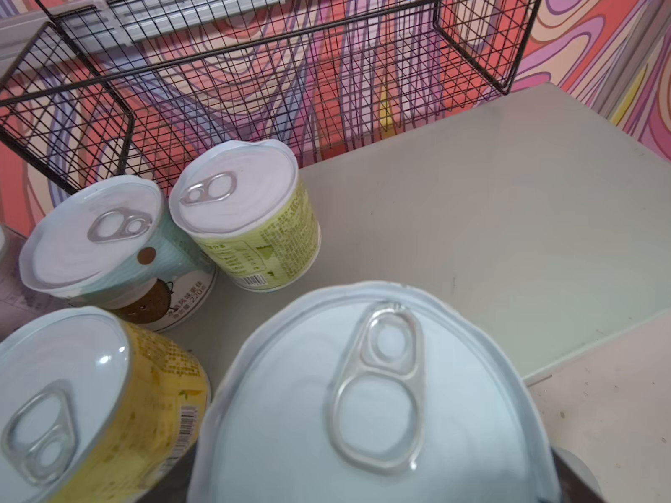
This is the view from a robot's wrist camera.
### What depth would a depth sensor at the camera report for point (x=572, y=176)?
19.8 centimeters

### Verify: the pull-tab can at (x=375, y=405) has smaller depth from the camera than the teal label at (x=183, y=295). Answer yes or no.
yes

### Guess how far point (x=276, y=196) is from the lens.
16.2 centimeters

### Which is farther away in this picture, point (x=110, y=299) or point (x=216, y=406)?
point (x=110, y=299)

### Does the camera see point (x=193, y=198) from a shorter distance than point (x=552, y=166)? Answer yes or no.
yes

